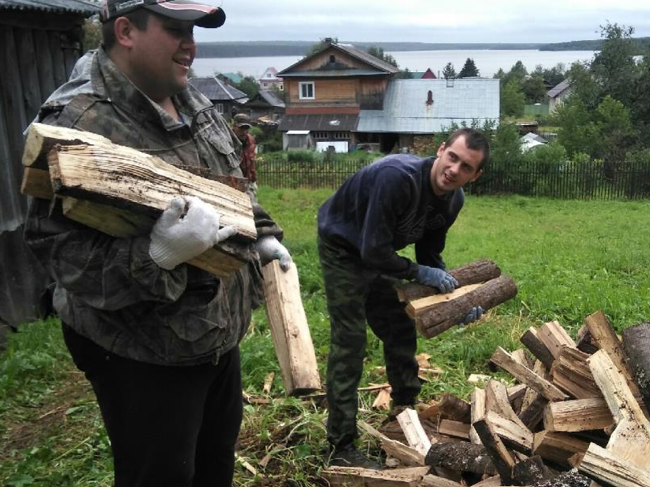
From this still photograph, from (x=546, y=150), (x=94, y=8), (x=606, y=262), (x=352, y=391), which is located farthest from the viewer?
(x=546, y=150)

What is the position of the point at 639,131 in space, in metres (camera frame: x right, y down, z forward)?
(15.80, -5.65, 33.40)

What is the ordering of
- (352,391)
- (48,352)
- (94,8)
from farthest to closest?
(94,8)
(48,352)
(352,391)

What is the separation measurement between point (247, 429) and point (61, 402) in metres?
1.45

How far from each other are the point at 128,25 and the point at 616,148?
2913cm

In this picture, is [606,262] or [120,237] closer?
[120,237]

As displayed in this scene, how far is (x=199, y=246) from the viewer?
182cm

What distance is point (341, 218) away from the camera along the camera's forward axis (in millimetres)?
3813

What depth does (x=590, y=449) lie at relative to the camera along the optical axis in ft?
7.05

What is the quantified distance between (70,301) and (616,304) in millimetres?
5640

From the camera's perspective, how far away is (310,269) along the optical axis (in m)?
8.09

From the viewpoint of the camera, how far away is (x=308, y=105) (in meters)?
39.7

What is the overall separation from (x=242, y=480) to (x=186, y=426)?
62.8 inches

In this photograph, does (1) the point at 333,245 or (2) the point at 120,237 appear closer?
(2) the point at 120,237

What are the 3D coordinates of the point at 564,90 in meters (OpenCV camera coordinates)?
(21.07, -13.48, 59.19)

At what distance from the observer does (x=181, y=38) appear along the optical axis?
2083 mm

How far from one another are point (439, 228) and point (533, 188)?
18.3m

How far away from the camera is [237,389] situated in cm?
251

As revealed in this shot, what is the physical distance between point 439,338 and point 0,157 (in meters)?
4.19

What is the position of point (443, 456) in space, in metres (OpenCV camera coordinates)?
(0.54, 0.98, 3.06)

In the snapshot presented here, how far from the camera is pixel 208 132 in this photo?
2.39m

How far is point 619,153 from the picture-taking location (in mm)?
26134
